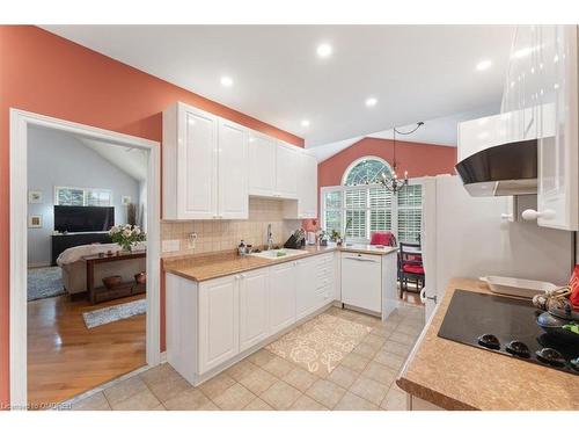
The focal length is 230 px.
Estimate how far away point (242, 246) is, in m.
2.755
